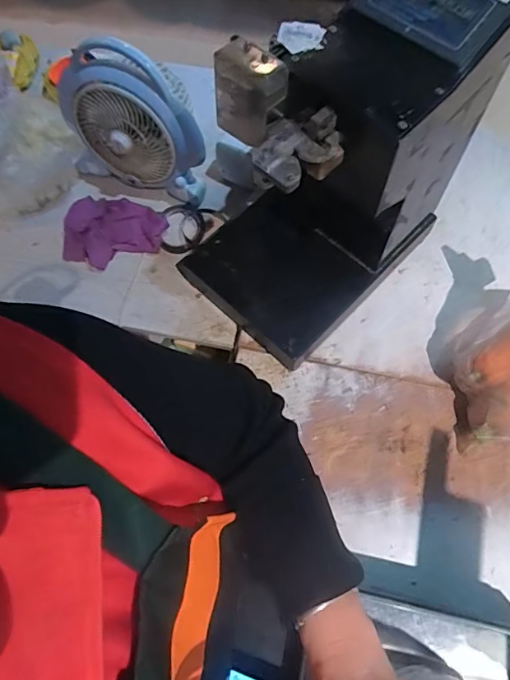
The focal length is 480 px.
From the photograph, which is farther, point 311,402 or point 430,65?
point 311,402

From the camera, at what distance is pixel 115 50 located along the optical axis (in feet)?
2.310

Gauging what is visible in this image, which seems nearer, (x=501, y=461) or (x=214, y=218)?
(x=501, y=461)

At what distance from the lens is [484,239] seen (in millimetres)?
835

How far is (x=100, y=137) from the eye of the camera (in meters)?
0.822

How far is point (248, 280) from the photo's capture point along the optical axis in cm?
76.2

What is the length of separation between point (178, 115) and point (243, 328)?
0.356 meters

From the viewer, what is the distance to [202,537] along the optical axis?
316mm

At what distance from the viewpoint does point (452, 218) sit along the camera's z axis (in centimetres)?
85.3

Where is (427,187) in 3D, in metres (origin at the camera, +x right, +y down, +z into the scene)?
(0.232, -0.206, 0.641)

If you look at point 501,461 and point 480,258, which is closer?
point 501,461

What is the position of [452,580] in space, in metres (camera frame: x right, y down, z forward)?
(0.266, 0.325, 0.642)

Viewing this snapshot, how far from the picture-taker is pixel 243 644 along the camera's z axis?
536mm

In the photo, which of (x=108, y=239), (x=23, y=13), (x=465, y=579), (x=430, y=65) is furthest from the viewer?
(x=23, y=13)

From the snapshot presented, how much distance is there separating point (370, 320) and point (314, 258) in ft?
0.461

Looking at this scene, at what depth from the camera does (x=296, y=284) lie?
0.752 meters

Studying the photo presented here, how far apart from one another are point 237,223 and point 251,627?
1.912ft

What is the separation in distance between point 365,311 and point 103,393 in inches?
24.06

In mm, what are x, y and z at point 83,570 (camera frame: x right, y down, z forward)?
(-80, 108, 222)

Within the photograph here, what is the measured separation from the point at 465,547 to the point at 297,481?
403 mm

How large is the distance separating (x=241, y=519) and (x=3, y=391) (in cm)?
23.6

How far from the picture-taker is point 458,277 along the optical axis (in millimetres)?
813

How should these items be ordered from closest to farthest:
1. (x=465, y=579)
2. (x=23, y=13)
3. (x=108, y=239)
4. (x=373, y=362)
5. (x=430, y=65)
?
(x=430, y=65)
(x=465, y=579)
(x=373, y=362)
(x=108, y=239)
(x=23, y=13)
